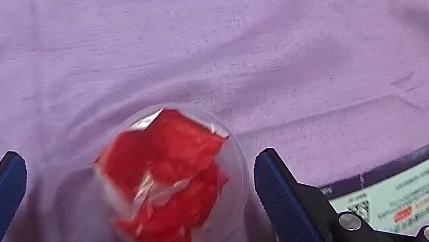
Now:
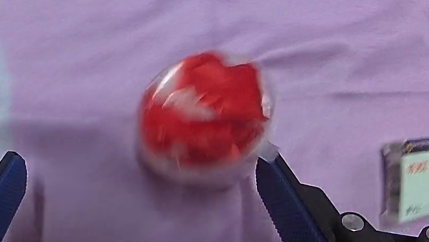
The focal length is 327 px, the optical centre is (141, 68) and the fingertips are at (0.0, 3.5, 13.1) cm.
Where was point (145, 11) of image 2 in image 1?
out of view
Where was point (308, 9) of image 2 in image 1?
[156, 41]
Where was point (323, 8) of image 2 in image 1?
[178, 36]
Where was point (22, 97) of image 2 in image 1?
out of view
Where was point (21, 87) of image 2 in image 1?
out of view
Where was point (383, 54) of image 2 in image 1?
[266, 78]
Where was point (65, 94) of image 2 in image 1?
out of view
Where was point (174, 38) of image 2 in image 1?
out of view
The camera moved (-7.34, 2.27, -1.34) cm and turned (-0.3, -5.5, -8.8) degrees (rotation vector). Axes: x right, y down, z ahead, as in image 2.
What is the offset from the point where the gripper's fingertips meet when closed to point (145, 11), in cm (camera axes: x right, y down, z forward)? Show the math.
Match in image 1: out of view, so can't triangulate
Depth ≈ 17.2 cm
Right of the camera = (x − centre x) × depth ÷ focal length = (145 − 141) × 17.2 ÷ 327 = 0.2 cm
Down from the camera = (y − centre y) × depth ÷ focal length = (11 − 68) × 17.2 ÷ 327 = -3.0 cm
From the fingertips = (right, down, depth) − fingertips = (0.2, -3.0, 17.2) − (0.0, 3.5, 13.1) = (0.2, -6.5, 4.1) cm
Would closing now pinch that exact spot? no
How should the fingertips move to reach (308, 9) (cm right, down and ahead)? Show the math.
Match in image 1: (156, 41)
Lens distortion: too large to triangulate
Depth ≈ 17.6 cm
Right of the camera ≈ 10.1 cm
Down from the camera ≈ -3.6 cm
From the fingertips = (right, down, depth) − fingertips = (10.1, -3.6, 17.6) − (0.0, 3.5, 13.1) = (10.1, -7.1, 4.5) cm
Would closing now pinch that exact spot? no
